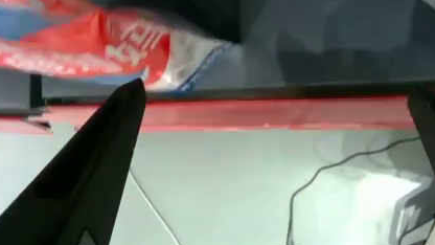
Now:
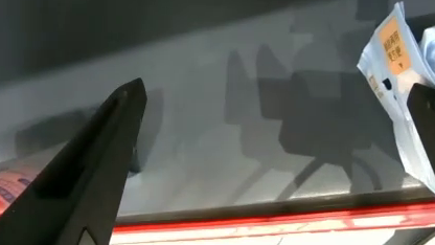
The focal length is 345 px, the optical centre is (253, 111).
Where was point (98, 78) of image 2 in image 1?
out of view
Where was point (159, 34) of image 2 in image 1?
out of view
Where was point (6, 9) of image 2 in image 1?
out of view
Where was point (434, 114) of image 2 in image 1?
on the gripper
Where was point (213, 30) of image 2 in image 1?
out of view
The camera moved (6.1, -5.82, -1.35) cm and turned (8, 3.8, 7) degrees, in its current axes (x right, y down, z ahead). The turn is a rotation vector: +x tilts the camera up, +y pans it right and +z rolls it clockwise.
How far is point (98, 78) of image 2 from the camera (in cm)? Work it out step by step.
Match in image 1: out of view, so can't triangulate
Depth by eye ≈ 29.4 cm
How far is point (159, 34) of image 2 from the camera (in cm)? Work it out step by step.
Match in image 1: out of view, so can't triangulate
Depth by eye ≈ 27.9 cm
